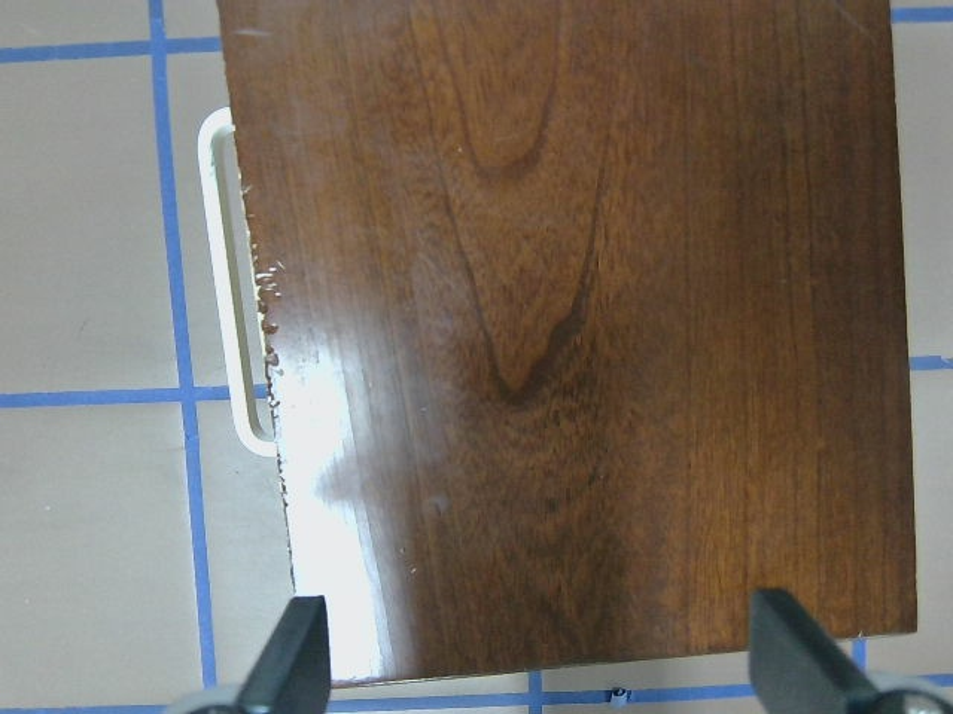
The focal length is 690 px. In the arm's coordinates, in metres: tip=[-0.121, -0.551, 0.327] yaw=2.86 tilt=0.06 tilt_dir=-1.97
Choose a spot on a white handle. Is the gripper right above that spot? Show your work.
White handle: pixel (216, 130)
Going straight down, the gripper lands at: (511, 483)
Offset right in the picture ≈ -0.134 m
Offset up in the picture ≈ 0.161 m
Picture right, in the arm's axes = (cos(yaw), sin(yaw)) = (cos(2.86), sin(2.86)) = (-0.961, 0.278)
Picture up, in the arm's axes = (-sin(yaw), cos(yaw)) = (-0.278, -0.961)
Move = offset right × picture right + offset up × picture up = -0.134 × (-0.961, 0.278) + 0.161 × (-0.278, -0.961) = (0.084, -0.192) m
Target = tip + move = (-0.121, -0.551) + (0.084, -0.192) = (-0.037, -0.743) m
Distance to move = √(0.084² + (-0.192)²) = 0.210 m
Lined up (within 0.02 m)? 0.210 ≥ 0.02, so no
